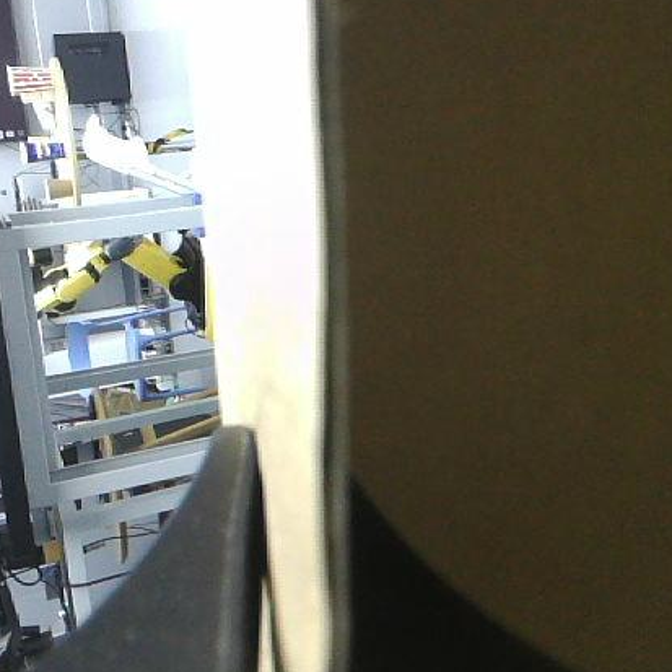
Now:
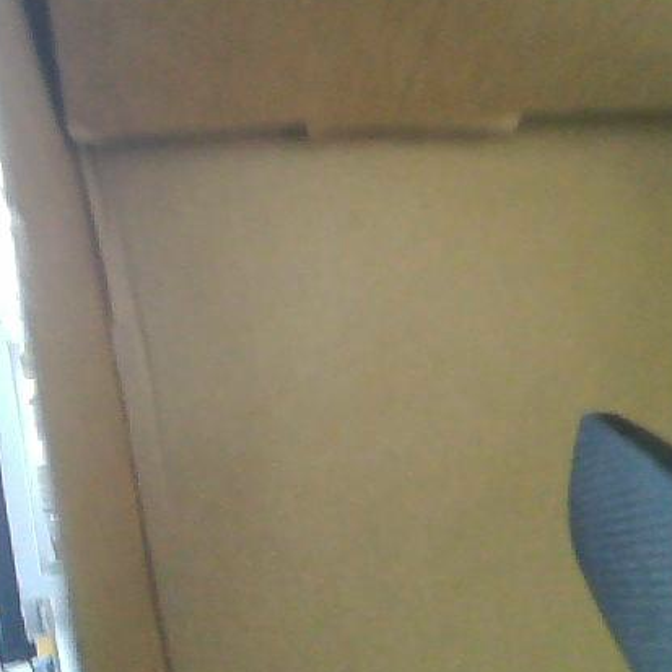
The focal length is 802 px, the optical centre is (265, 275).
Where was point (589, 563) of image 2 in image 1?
on the gripper
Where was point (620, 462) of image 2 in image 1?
on the gripper
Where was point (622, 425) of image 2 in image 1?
on the gripper
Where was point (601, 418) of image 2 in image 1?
on the gripper
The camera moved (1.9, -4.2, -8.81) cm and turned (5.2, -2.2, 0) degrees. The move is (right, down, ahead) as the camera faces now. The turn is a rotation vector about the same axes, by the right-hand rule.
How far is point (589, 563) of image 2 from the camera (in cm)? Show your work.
Match in image 1: it moves with the camera, so can't triangulate
Depth ≈ 11.4 cm
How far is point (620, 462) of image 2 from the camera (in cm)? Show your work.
Match in image 1: it moves with the camera, so can't triangulate
Depth ≈ 10.3 cm
